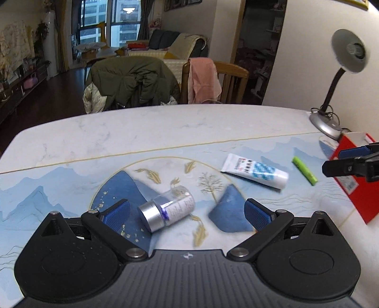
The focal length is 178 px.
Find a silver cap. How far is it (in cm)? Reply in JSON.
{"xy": [152, 216], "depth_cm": 20.5}
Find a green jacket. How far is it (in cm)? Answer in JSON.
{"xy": [133, 83], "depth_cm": 101.8}
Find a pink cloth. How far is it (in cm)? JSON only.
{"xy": [203, 78], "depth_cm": 101.2}
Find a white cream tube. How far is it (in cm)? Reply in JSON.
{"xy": [256, 170], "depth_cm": 30.4}
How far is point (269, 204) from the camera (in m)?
0.280
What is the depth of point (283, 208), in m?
0.275
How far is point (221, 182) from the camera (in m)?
0.309
